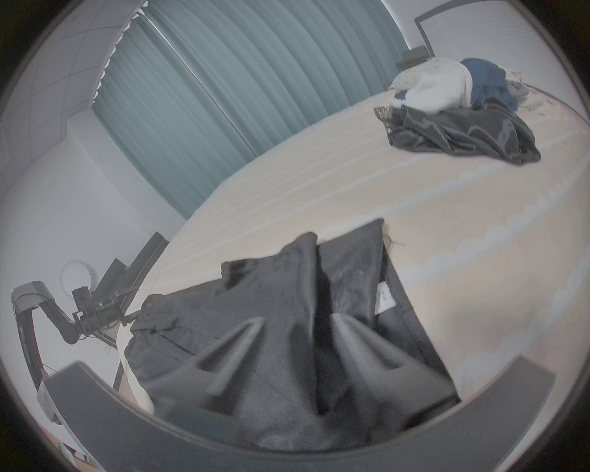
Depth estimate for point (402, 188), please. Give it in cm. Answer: 16.1 cm, roughly.
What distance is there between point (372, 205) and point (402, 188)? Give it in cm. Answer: The distance is about 4.2 cm.
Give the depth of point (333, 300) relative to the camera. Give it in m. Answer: About 0.116 m from the camera.
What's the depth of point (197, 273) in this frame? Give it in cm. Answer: Point (197, 273) sits about 31.6 cm away.
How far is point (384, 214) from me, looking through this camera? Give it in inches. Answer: Close to 6.1 in.
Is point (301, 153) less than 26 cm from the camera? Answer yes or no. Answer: No
